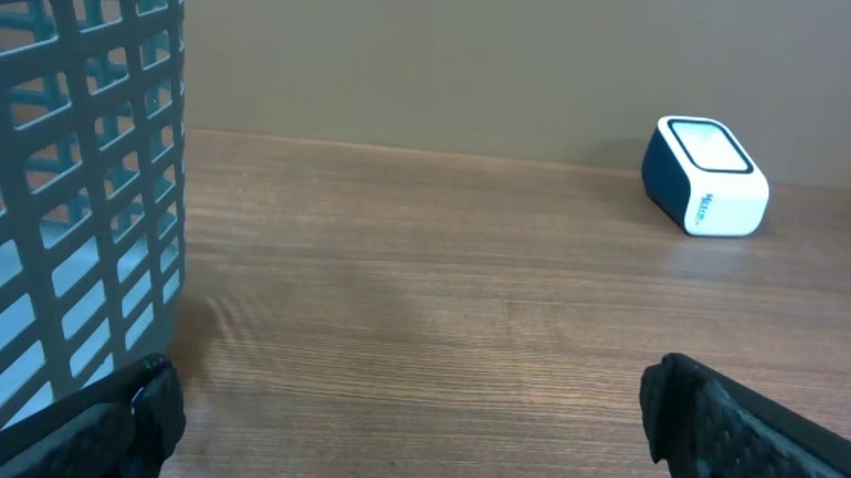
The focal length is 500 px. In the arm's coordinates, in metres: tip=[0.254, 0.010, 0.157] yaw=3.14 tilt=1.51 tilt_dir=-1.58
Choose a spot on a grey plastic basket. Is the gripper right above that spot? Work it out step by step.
Grey plastic basket: at (57, 2)
Going straight down, the gripper lands: below the image
Offset right in the image ≈ -0.121 m
Offset up in the image ≈ 0.103 m
Image right, in the arm's axes = (cos(yaw), sin(yaw)) = (cos(3.14), sin(3.14)) = (-1.000, 0.002)
Image up, in the arm's axes = (-sin(yaw), cos(yaw)) = (-0.002, -1.000)
Move = offset right × image right + offset up × image up = -0.121 × (-1.000, 0.002) + 0.103 × (-0.002, -1.000) = (0.121, -0.103) m
Goal = tip + move = (0.254, 0.010) + (0.121, -0.103) = (0.375, -0.093) m
Distance to move = √(0.121² + (-0.103)²) = 0.159 m
Lined up (within 0.02 m)? 0.159 ≥ 0.02, so no
